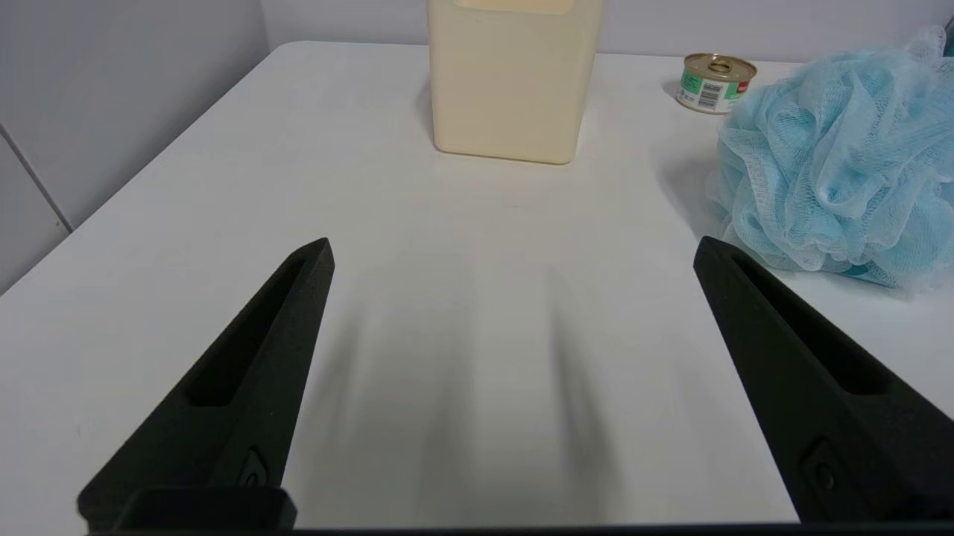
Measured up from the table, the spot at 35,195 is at 2.5 cm.
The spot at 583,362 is 0.0 cm above the table.
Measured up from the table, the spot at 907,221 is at 5.5 cm.
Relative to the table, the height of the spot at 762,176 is 5.4 cm.
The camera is 18.1 cm above the table.
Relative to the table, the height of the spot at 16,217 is 2.1 cm.
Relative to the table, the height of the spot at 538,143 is 1.9 cm.
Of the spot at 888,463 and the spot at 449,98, the spot at 888,463 is higher.
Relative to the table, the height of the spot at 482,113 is 3.8 cm.
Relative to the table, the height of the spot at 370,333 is 0.0 cm.
